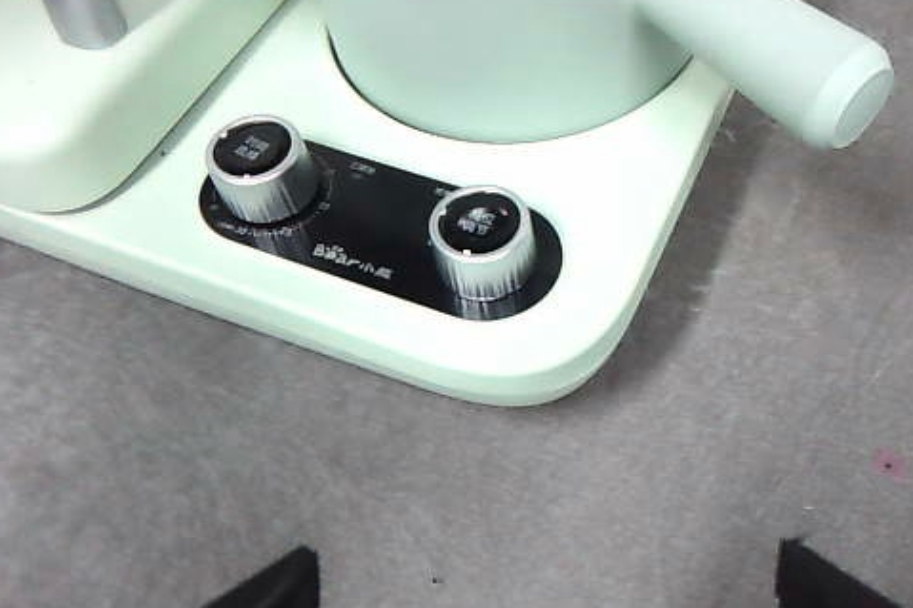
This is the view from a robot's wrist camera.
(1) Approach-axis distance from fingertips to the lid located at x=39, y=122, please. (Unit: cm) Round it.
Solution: 20
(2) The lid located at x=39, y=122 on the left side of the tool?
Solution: Yes
